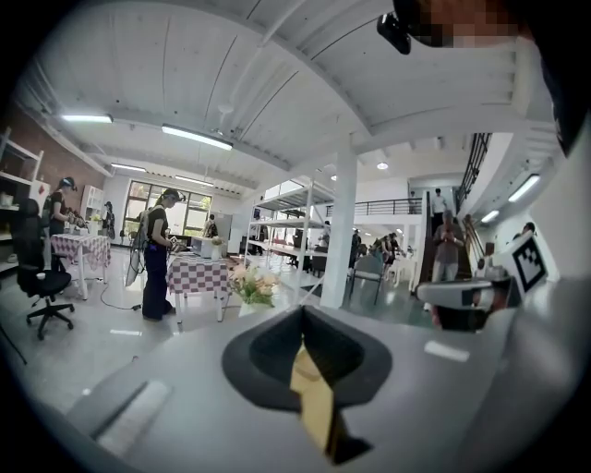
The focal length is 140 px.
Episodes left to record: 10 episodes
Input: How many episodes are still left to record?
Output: 10 episodes
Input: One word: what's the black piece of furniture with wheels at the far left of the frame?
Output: Chair
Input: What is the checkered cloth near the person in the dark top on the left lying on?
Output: The checkered cloth is draped over a table.
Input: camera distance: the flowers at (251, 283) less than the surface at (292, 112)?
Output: Yes.
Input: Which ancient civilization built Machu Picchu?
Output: The Inca
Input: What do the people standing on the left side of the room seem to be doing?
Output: They seem to be working with their hands on items at tables while wearing headgear.
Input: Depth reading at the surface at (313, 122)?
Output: About 1.7 m.
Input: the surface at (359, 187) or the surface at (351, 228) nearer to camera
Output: The surface at (351, 228).
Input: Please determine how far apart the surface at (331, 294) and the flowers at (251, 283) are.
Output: About 1.6 m.
